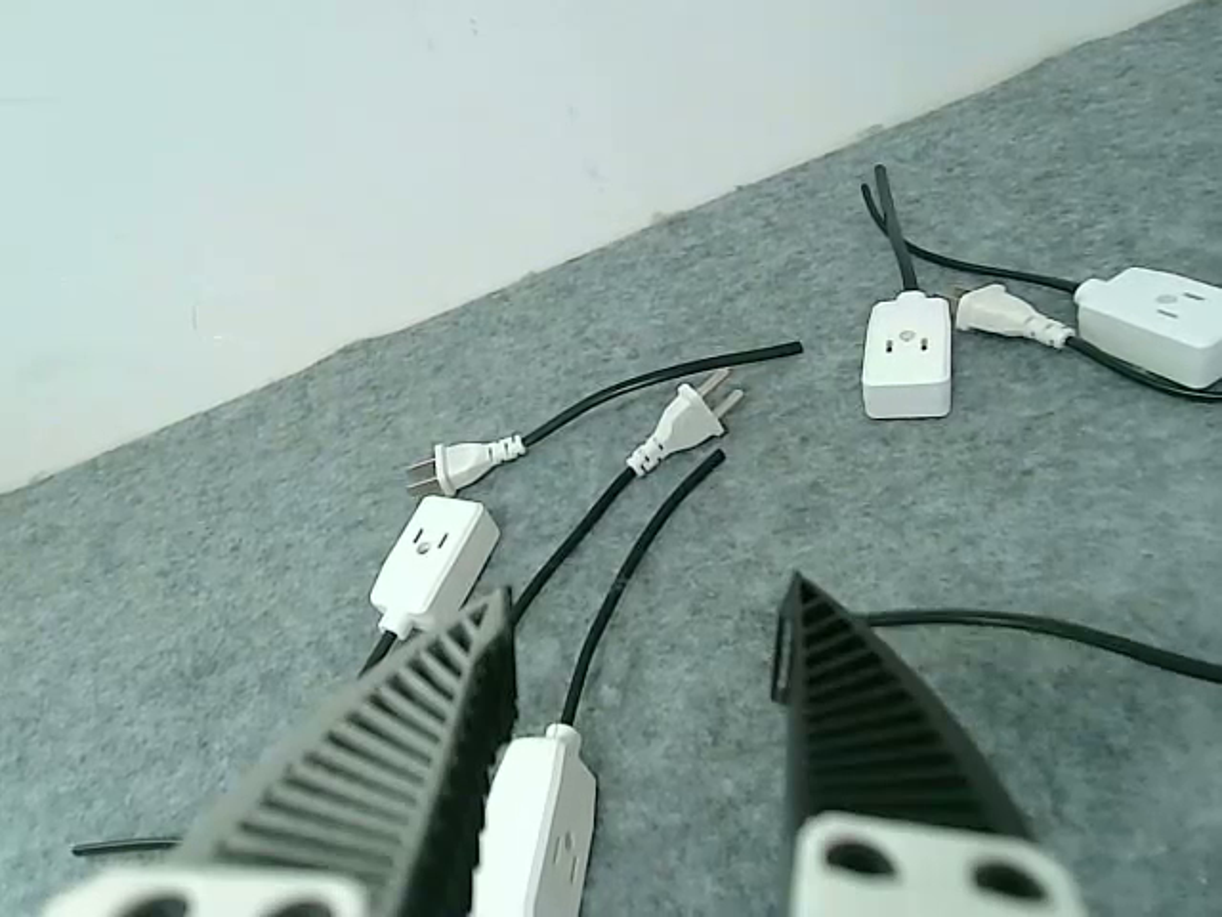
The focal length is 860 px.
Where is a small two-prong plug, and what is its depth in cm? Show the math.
Location: (690, 421)
Edge pixels: (670, 401), (693, 445)
Size in the image = √((693 − 670)² + (445 − 401)²) = 50 px
True size ≈ 2.0 cm
Depth = focal length × true size ÷ size in the image = 860 × 2.0 ÷ 50 = 34.4 cm
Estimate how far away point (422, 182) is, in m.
0.437
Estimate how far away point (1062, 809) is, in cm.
21.4
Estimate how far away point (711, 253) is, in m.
0.440
